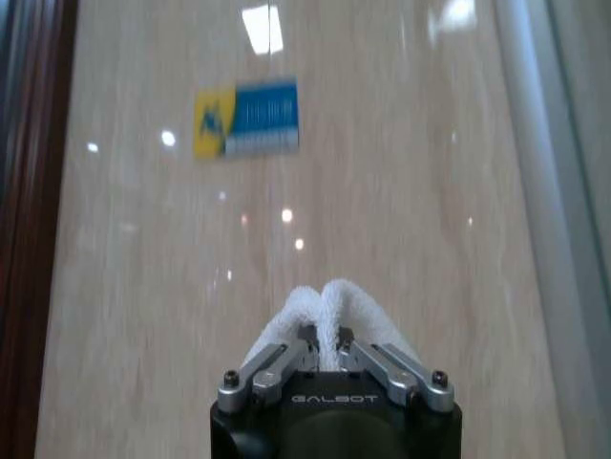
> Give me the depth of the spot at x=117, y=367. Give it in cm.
31.1 cm
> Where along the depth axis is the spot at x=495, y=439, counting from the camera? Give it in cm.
27.1 cm
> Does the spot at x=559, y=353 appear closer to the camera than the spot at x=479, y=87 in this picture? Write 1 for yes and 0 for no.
1
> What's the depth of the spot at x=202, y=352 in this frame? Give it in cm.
30.6 cm
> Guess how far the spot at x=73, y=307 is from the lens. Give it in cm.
32.7 cm
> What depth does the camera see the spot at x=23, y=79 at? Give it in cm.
36.5 cm
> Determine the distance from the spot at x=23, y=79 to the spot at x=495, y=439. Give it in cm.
58.9 cm
